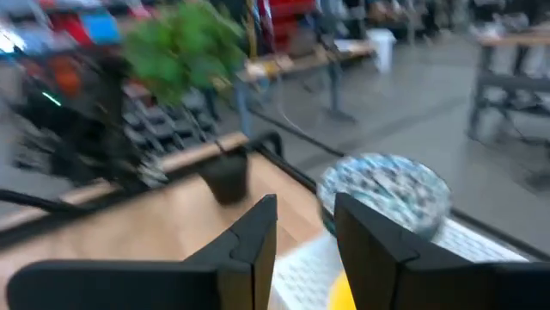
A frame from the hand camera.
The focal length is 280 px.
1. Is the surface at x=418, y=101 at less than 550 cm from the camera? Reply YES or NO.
YES
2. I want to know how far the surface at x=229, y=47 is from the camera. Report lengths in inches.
21.1 in
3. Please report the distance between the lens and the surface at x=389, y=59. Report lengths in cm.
465.3 cm
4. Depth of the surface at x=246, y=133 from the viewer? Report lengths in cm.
292.5 cm
